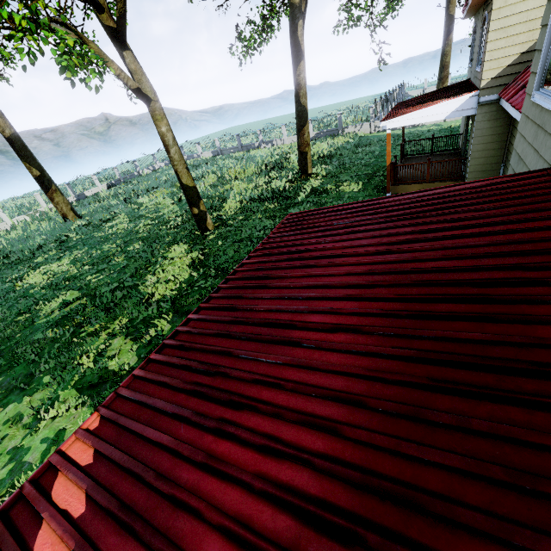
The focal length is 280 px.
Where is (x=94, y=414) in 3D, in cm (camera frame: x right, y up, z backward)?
(-136, -104, -206)

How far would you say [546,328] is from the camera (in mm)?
1460

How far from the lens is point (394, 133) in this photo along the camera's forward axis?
2472 cm

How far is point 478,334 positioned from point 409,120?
11.8 meters

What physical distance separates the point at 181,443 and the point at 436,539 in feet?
4.21

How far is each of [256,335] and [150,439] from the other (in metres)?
0.96

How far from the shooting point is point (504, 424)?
115 centimetres

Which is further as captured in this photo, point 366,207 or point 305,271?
point 366,207

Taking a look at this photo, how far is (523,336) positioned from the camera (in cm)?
147

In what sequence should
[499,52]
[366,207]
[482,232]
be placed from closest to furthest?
1. [482,232]
2. [366,207]
3. [499,52]

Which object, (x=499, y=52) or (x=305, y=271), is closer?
(x=305, y=271)

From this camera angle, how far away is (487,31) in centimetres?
852

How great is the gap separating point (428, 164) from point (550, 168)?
10098mm

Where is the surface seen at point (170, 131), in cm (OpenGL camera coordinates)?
(-461, 631, -1205)

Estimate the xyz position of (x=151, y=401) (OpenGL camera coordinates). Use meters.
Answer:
(-0.88, -0.90, -1.97)

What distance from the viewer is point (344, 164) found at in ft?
63.2

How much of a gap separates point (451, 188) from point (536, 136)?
4.28 ft

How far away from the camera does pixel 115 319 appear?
908 centimetres

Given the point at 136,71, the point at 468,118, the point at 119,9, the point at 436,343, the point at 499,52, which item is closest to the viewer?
the point at 436,343

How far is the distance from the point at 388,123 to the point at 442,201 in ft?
32.1

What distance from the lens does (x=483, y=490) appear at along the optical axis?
102 cm

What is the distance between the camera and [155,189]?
2553 cm

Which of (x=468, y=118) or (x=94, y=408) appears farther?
(x=468, y=118)
